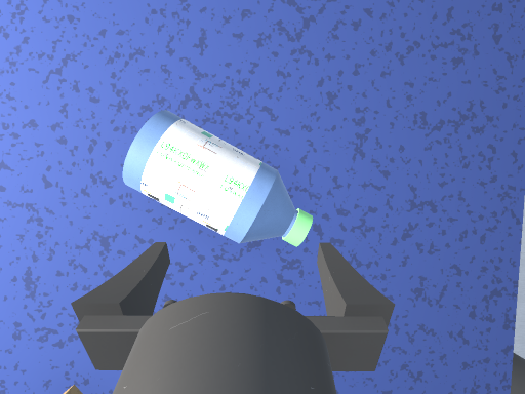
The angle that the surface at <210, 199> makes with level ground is 18°.
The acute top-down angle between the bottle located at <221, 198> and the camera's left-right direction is 28°.
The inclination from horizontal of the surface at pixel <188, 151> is 21°.
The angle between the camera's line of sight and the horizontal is 86°.
